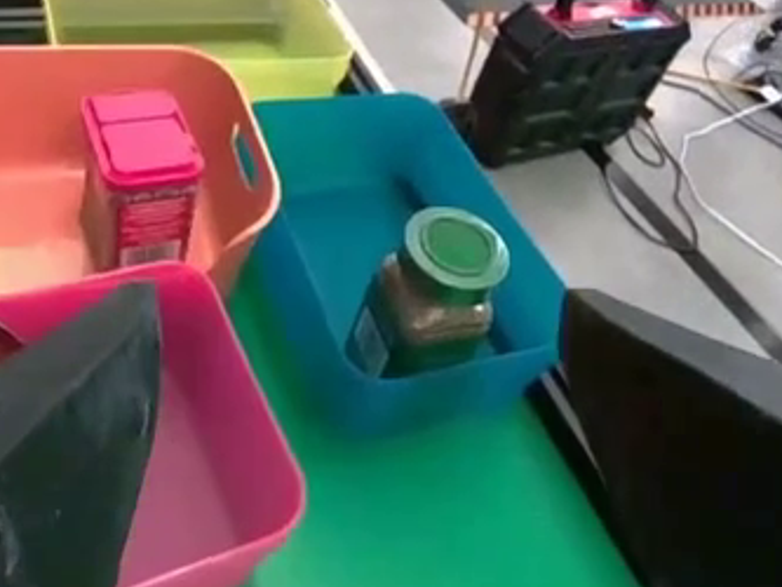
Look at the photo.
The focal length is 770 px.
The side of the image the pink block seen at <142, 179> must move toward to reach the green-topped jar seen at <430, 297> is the right.
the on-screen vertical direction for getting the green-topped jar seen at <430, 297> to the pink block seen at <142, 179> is up
